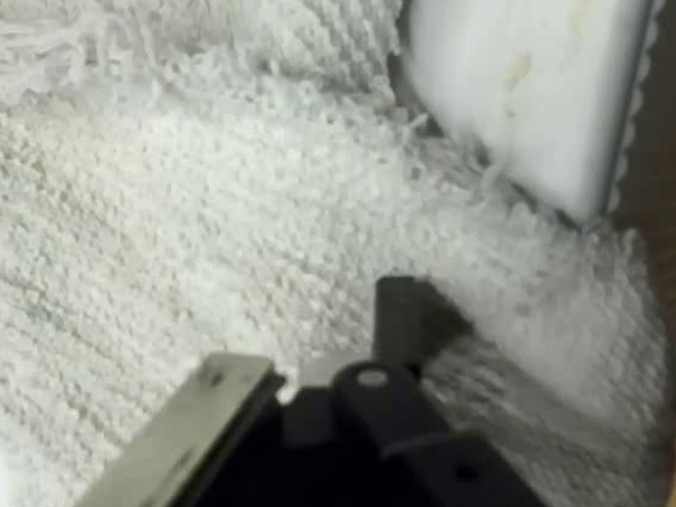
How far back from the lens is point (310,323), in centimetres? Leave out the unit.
17.8
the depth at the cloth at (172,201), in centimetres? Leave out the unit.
19.5
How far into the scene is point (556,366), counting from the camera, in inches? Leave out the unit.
6.3
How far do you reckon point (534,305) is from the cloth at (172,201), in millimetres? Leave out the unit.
83
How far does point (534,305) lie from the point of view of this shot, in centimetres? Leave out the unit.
16.1
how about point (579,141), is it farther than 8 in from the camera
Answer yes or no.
No.
